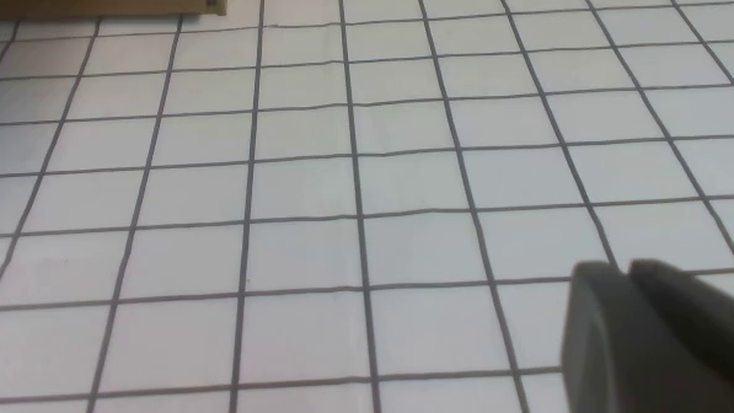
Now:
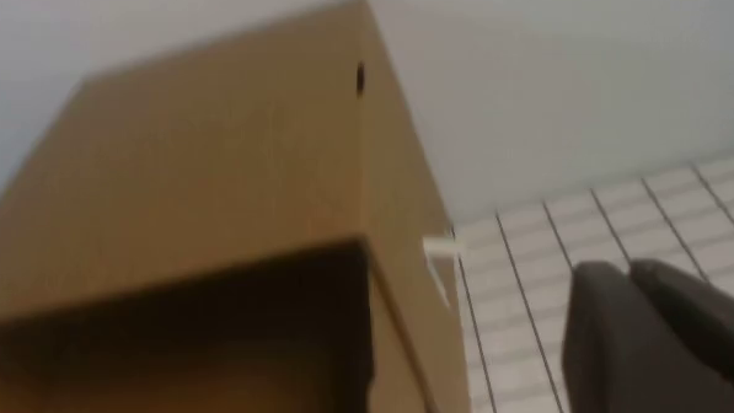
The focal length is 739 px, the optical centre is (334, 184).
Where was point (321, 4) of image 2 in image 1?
out of view
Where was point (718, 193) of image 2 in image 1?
out of view
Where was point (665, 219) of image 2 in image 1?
out of view
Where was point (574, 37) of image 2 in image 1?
out of view
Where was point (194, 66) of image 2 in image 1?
out of view
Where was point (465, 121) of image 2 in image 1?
out of view
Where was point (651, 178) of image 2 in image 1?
out of view
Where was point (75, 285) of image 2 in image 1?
out of view
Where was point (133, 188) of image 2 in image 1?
out of view
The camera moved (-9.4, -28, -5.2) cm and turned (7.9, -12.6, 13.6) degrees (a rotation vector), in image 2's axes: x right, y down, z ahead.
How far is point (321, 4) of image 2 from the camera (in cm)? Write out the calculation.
Same point in image 1: out of view, so can't triangulate
Depth ≈ 66.5 cm
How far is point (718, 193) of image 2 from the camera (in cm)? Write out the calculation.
Same point in image 1: out of view, so can't triangulate
Depth ≈ 70.1 cm
